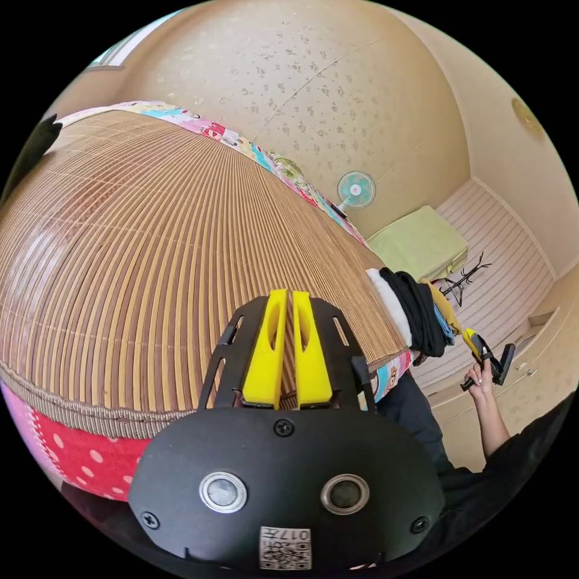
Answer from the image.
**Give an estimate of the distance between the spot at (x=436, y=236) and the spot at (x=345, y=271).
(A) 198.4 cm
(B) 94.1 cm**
A

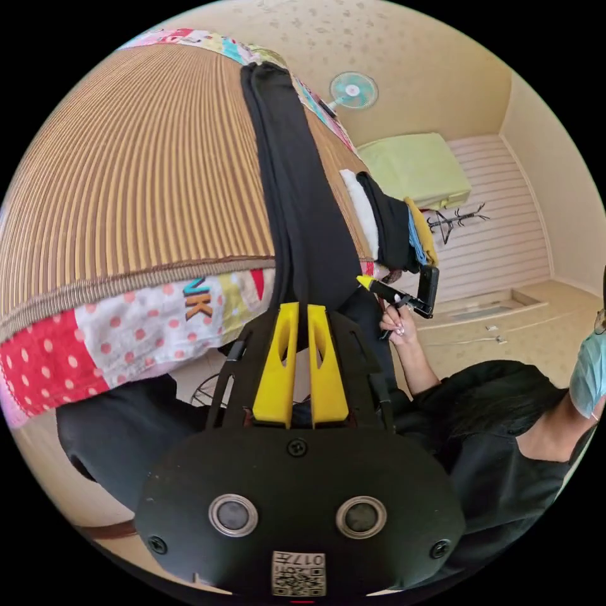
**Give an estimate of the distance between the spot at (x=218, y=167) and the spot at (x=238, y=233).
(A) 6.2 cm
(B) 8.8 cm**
B

